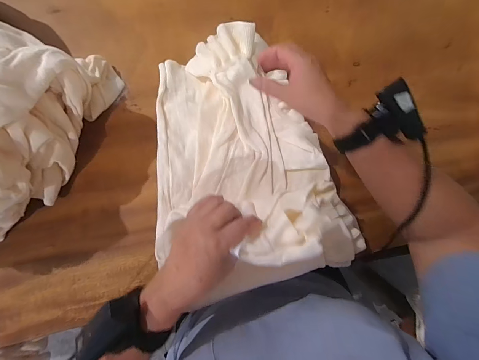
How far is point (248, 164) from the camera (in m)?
0.337
